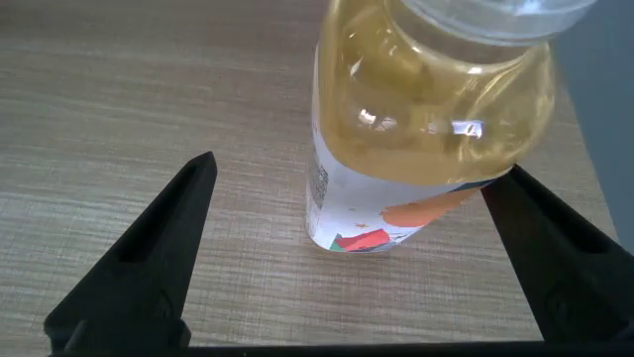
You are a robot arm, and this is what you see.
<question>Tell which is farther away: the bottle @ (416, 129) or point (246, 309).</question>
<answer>That would be point (246, 309).</answer>
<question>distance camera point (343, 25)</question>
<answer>It's 81 millimetres away.</answer>
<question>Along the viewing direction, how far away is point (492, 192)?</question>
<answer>I'd say 106 millimetres.</answer>
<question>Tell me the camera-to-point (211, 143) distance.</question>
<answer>That's 232 millimetres.</answer>
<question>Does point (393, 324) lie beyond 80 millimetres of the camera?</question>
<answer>Yes</answer>
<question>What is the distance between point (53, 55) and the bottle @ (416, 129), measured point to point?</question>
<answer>The distance is about 318 millimetres.</answer>
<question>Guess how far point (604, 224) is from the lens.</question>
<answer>It's about 219 millimetres away.</answer>
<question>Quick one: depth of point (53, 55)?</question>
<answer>264 millimetres.</answer>
